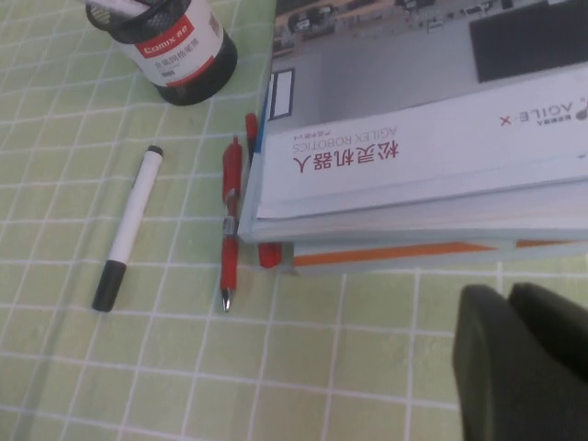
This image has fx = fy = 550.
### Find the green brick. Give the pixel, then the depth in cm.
not visible

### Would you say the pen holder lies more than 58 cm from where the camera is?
no

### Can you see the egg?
no

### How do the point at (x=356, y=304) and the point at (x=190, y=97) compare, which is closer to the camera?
the point at (x=356, y=304)

